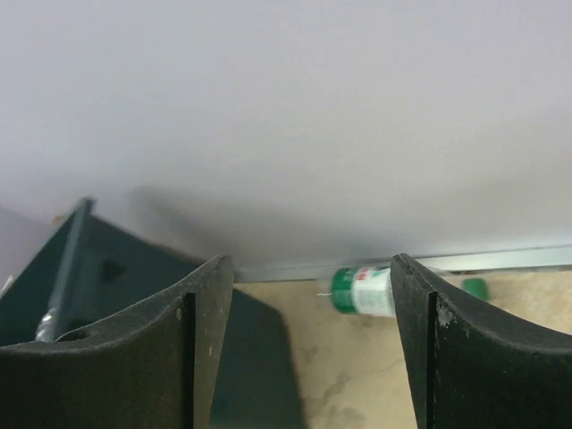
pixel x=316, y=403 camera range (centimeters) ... 51.3
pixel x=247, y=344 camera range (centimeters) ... 48.1
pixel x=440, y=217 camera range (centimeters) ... 39.3
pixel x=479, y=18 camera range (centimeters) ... 19.0
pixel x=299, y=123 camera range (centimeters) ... 30.4
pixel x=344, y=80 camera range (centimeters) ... 25.2
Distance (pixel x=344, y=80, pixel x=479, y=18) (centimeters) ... 8.8
